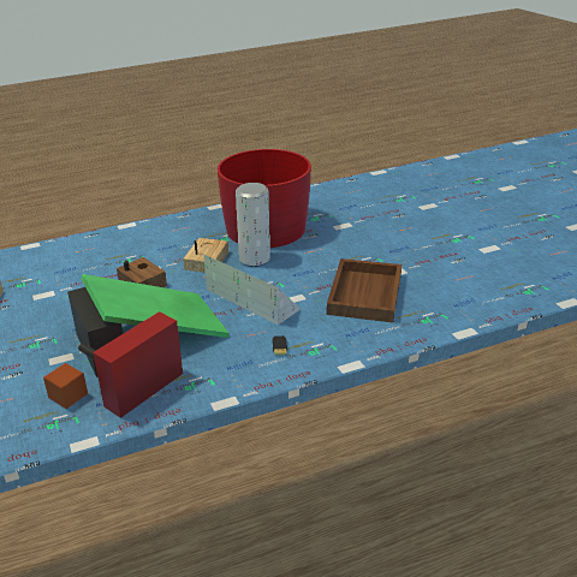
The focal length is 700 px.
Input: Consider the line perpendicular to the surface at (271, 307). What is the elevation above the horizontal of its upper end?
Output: about 0 degrees
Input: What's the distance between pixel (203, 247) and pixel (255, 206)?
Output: about 14.0 cm
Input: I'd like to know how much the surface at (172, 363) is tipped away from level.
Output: about 90 degrees
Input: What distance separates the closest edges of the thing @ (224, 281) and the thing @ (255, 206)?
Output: about 3.8 cm
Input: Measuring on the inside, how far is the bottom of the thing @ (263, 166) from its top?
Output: about 11.8 cm
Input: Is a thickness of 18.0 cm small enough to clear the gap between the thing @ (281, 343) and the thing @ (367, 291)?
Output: no
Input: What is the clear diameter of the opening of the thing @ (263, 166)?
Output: about 15.6 cm
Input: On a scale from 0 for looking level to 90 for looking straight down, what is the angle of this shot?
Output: about 33 degrees
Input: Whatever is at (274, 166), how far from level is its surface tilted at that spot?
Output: about 87 degrees
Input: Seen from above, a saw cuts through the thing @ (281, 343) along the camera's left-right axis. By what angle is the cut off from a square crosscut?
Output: about 3 degrees
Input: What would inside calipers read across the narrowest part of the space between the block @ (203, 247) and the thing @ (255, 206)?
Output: about 2.6 cm
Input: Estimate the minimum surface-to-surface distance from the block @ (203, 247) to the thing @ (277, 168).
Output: about 3.0 cm
